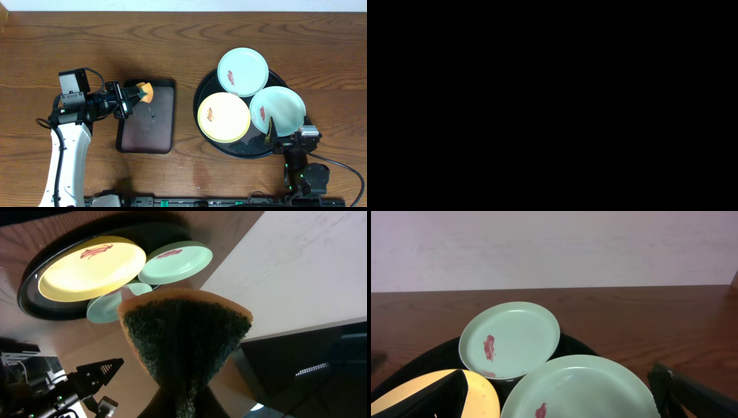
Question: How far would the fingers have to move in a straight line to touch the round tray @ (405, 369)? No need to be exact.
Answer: 33 cm

